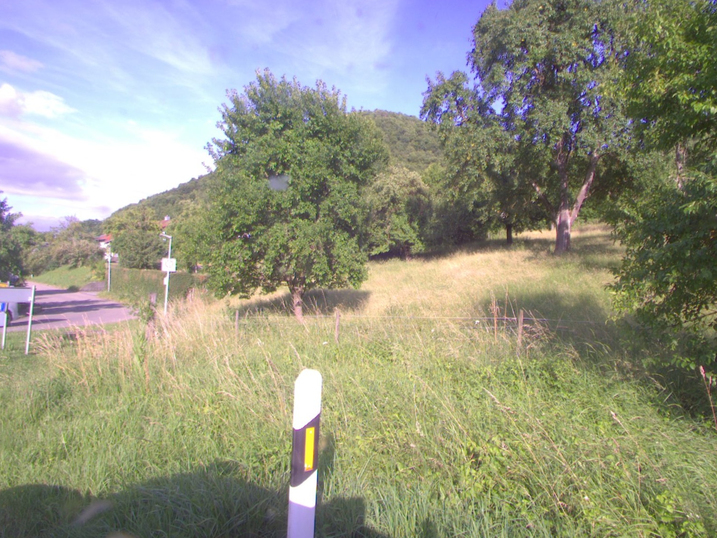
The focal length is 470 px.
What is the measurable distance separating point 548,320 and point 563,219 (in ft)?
58.1

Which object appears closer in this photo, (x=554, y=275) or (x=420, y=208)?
(x=554, y=275)

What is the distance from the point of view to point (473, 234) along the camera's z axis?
4735 cm

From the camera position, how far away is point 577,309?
41.3 feet

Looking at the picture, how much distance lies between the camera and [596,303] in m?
11.6

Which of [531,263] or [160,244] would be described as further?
[160,244]

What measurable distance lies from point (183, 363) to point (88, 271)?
59.4m

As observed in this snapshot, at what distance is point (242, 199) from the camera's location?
41.6 feet

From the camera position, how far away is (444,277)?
25.1 metres

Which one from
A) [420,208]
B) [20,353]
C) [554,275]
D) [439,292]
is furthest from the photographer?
[420,208]

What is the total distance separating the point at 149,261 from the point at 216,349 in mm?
44290

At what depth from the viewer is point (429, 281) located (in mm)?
25081

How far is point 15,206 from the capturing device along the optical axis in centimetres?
2637

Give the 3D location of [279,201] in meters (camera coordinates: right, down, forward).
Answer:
(-2.18, -1.80, 13.21)

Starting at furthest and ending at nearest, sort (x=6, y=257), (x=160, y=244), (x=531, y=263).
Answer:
(x=160, y=244) → (x=6, y=257) → (x=531, y=263)

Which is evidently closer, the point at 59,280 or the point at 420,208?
the point at 420,208

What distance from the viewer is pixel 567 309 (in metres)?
12.7

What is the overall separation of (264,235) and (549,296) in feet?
30.0

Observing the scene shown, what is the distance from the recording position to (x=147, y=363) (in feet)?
20.8

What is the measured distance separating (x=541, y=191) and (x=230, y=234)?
18.7 metres

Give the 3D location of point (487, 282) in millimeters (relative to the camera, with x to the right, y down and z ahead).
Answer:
(5705, 566, 20231)

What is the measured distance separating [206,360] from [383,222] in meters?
30.3

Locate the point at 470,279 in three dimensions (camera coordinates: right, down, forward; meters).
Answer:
(5.33, 0.49, 21.88)
